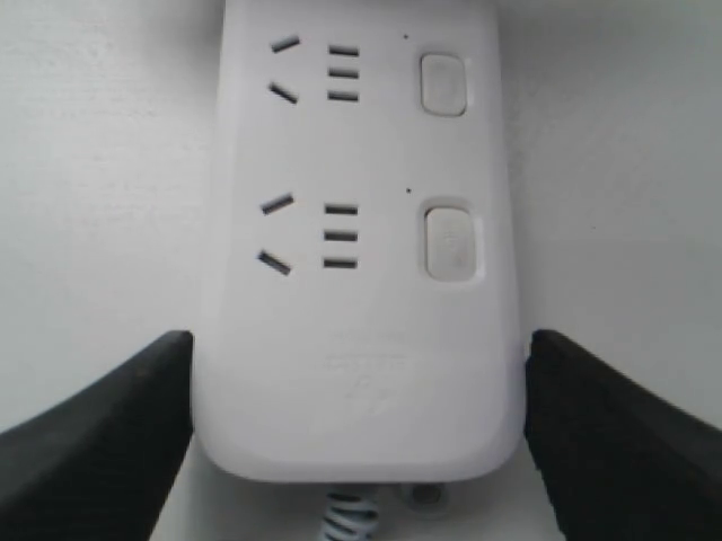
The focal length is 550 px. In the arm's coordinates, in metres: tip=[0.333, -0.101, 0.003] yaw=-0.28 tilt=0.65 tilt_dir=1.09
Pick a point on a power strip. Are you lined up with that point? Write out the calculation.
Power strip: pixel (351, 339)
Where the gripper would land if lowered straight down: (366, 393)
Offset right in the image: about -0.004 m
Offset up in the image: about 0.010 m
Image right, in the arm's axes = (cos(yaw), sin(yaw)) = (cos(-0.28), sin(-0.28)) = (0.961, -0.276)
Image up, in the arm's axes = (-sin(yaw), cos(yaw)) = (0.276, 0.961)
Move = offset right * image right + offset up * image up = -0.004 * (0.961, -0.276) + 0.010 * (0.276, 0.961) = (-0.001, 0.011) m
New position = tip + move = (0.333, -0.101) + (-0.001, 0.011) = (0.332, -0.090) m
Length of the move = sqrt((-0.001)^2 + 0.011^2) = 0.011 m
Lined up (within 0.02 m)? 0.011 < 0.02, so yes
